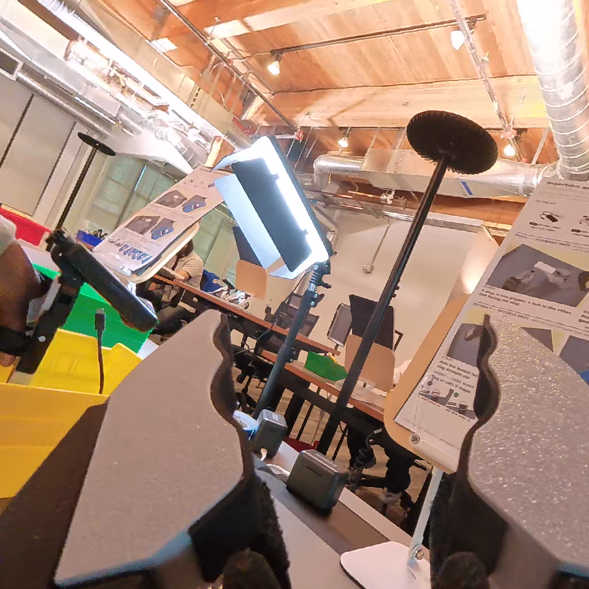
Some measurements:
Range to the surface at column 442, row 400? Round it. The depth of the surface at column 442, row 400 is 20 inches.
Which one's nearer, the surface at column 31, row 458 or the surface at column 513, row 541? Of the surface at column 31, row 458 and the surface at column 513, row 541, the shallower in depth is the surface at column 513, row 541.
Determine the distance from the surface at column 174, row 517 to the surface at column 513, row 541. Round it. The segment joining the surface at column 174, row 517 and the surface at column 513, row 541 has a length of 2 inches.
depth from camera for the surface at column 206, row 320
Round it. Along the camera's viewing axis, the surface at column 206, row 320 is 5 inches out.
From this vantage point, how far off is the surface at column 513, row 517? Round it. From the viewpoint of this photo, the surface at column 513, row 517 is 2 inches away.
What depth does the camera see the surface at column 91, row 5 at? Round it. The distance from the camera to the surface at column 91, row 5 is 167 inches.
